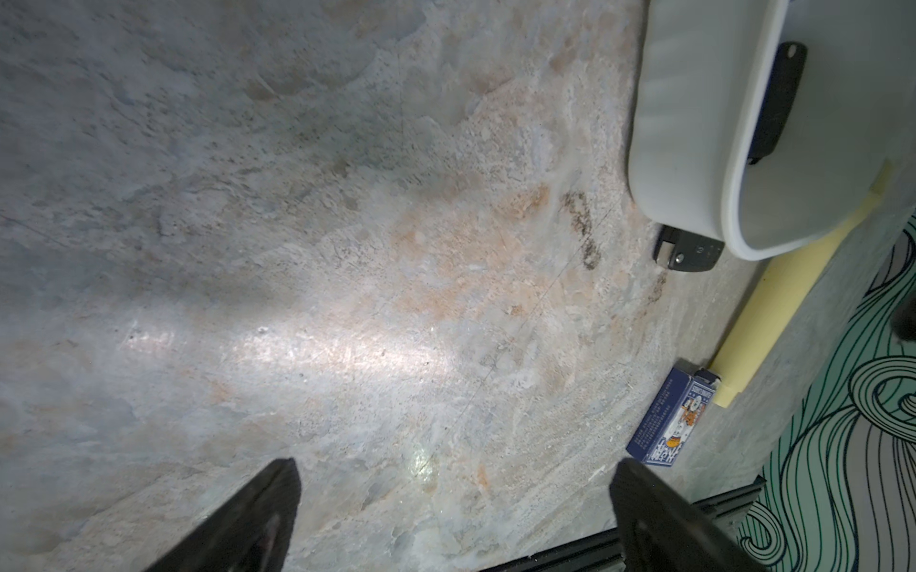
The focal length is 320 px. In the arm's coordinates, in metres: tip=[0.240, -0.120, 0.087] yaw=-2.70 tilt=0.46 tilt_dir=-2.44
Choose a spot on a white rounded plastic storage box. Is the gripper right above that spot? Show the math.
White rounded plastic storage box: at (771, 205)
Spot straight below the gripper: (384, 344)
Error right in the picture: about 0.246 m
Error up in the picture: about 0.055 m
Picture right, in the arm's axes = (cos(yaw), sin(yaw)) = (cos(-2.70), sin(-2.70)) = (-0.904, -0.427)
Picture up, in the arm's axes = (-sin(yaw), cos(yaw)) = (0.427, -0.904)
Move = error right * picture right + error up * picture up = 0.246 * (-0.904, -0.427) + 0.055 * (0.427, -0.904) = (-0.199, -0.155) m
Goal = tip + move = (0.240, -0.120) + (-0.199, -0.155) = (0.041, -0.275) m
Length of the move = sqrt((-0.199)^2 + (-0.155)^2) = 0.252 m
Lined up (within 0.02 m)? 0.252 >= 0.02, so no
